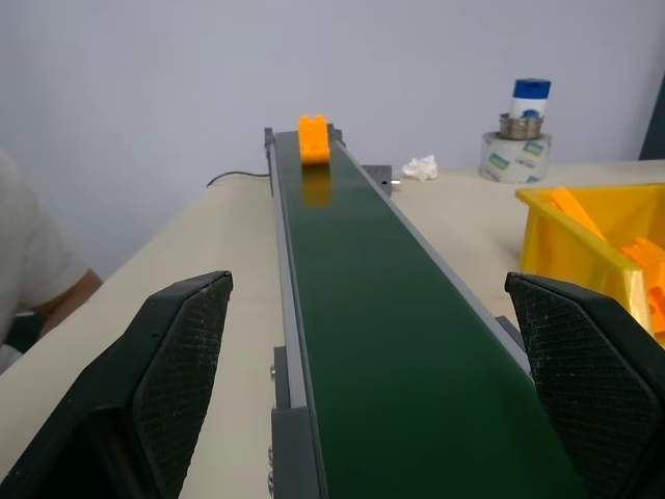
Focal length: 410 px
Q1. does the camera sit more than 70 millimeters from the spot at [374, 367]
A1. Yes

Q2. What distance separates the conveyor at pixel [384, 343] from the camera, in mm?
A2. 154

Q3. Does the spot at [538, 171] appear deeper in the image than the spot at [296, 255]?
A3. Yes

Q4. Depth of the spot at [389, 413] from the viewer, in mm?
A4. 123

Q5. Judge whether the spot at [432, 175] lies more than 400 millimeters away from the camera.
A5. Yes

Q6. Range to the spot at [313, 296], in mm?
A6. 186

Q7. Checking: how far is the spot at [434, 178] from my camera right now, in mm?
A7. 631

